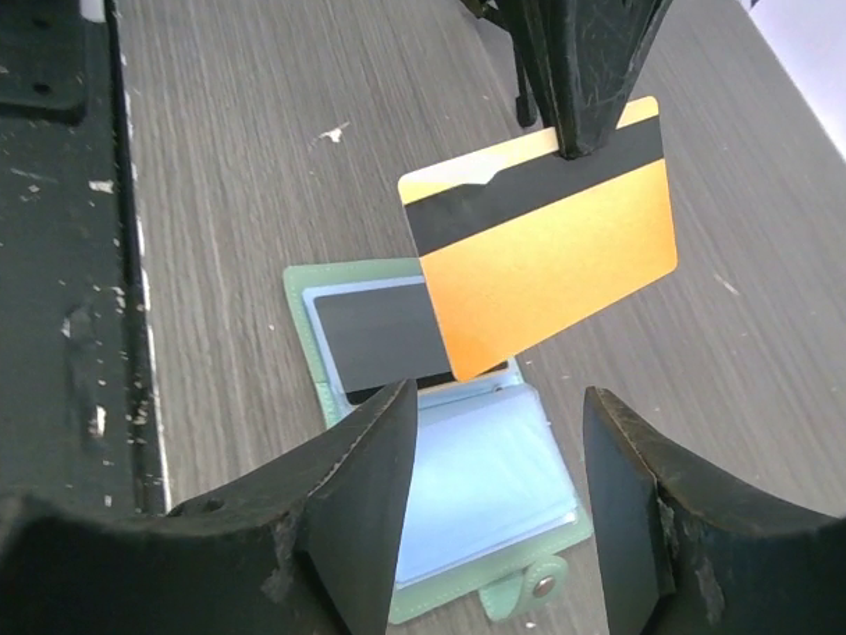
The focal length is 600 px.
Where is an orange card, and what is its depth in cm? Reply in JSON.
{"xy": [540, 229], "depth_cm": 15.5}
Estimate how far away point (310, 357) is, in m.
0.259
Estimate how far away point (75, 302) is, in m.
0.229
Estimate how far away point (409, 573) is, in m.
0.233
